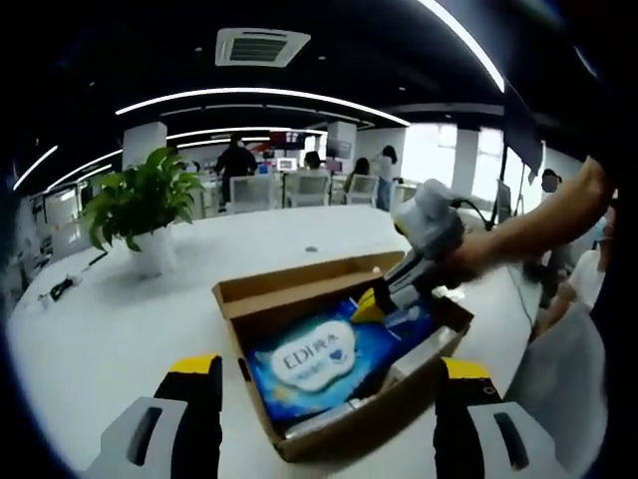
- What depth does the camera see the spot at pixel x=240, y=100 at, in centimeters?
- About 336.5 centimeters.
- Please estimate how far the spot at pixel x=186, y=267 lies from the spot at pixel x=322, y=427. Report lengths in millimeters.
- I'd say 542 millimeters.
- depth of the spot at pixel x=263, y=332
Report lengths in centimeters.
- I'd say 25.0 centimeters.
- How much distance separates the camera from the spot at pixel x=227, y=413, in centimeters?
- Close to 18.6 centimeters.
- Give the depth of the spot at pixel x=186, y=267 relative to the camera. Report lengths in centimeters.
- The spot at pixel x=186, y=267 sits about 48.7 centimeters away.
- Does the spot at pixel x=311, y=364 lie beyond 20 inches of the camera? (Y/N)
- N.
